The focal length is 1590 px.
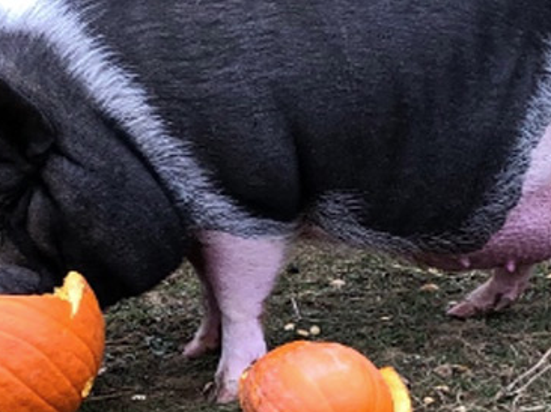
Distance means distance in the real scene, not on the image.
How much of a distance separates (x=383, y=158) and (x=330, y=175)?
0.13 m

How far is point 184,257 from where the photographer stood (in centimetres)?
382

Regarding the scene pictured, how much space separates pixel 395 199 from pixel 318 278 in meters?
0.90

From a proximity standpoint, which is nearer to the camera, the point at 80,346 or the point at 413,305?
the point at 80,346

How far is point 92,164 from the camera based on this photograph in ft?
11.9

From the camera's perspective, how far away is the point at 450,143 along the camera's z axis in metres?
3.84

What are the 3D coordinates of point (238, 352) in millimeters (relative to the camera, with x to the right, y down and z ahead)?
(-90, 360, 3888)

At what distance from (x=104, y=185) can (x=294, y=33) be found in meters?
0.56

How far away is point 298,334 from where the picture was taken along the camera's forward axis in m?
4.31

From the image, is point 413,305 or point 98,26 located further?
point 413,305

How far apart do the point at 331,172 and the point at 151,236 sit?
0.47 m

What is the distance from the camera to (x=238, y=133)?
3.65 m

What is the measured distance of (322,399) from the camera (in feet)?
11.0

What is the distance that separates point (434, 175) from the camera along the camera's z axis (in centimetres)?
387

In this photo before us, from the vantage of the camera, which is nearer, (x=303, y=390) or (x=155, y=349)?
(x=303, y=390)

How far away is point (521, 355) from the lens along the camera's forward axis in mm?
4032

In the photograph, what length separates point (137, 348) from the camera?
432 centimetres

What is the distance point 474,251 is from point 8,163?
1228 mm

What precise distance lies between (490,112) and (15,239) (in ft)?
3.85

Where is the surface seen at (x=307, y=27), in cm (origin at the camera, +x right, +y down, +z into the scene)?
(7, -41, 370)

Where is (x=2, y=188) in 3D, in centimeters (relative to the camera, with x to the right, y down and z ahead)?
(-63, -4, 366)
